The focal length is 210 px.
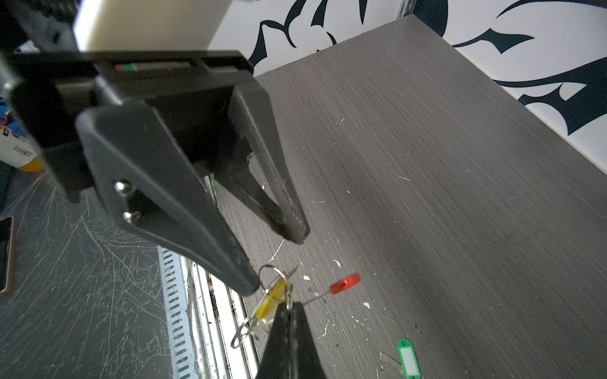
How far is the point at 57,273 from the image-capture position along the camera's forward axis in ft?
1.358

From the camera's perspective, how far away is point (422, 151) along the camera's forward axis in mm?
454

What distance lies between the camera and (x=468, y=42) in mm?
564

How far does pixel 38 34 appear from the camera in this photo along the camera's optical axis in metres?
0.102

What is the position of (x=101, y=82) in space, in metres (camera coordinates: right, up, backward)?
(-0.069, 0.037, -0.077)

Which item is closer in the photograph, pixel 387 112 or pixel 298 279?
pixel 298 279

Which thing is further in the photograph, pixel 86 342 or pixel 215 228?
pixel 86 342

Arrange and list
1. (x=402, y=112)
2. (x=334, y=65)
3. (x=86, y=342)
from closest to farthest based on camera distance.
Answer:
1. (x=86, y=342)
2. (x=402, y=112)
3. (x=334, y=65)

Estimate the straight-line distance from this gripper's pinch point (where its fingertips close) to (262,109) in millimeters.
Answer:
93

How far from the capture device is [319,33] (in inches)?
25.58

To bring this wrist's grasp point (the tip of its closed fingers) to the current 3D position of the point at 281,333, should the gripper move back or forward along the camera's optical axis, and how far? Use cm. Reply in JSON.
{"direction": "back", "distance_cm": 2.1}

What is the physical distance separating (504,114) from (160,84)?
0.670 metres

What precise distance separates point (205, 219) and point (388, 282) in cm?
36.8

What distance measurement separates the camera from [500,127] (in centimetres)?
46.3

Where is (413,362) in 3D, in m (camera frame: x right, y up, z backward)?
(0.181, -0.233, -0.309)

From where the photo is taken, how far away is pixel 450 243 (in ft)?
1.228

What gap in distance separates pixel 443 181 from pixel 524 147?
0.192 m

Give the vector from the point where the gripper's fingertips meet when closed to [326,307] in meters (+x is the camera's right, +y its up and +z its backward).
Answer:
(0.062, -0.130, -0.257)

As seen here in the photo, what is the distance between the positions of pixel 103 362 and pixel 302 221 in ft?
1.511

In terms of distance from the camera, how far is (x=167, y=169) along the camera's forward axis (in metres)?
0.076

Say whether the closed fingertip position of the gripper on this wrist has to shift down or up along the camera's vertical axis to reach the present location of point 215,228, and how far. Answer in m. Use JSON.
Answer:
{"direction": "up", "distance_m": 0.037}

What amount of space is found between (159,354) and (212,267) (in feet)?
1.227

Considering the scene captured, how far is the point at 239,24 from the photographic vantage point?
553 millimetres

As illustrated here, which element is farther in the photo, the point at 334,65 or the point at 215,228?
the point at 334,65

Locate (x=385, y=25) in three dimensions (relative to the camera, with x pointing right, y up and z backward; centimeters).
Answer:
(29.1, 47.1, -64.1)

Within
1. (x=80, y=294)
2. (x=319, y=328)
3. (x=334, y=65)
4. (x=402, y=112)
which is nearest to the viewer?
(x=319, y=328)

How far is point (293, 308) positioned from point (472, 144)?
550 mm
